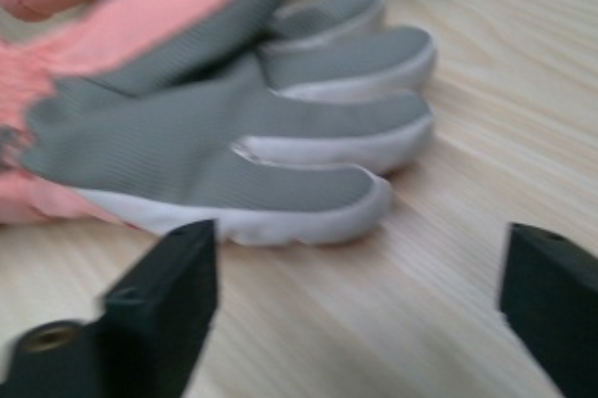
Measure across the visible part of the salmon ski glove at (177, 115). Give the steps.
Physical span: about 14.8 cm
Endpoints: (0, 115), (430, 115)
Apparent span = 430 - 0 = 430 px
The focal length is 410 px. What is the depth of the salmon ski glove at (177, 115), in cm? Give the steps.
Distance = focal length * physical span / apparent span = 410 * 14.8 / 430 = 14.1 cm
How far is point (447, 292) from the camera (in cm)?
13.6
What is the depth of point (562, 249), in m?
0.080
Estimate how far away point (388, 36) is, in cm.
15.6
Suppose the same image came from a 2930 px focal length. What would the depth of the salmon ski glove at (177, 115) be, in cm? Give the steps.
Distance = focal length * physical span / apparent span = 2930 * 14.8 / 430 = 100.8 cm
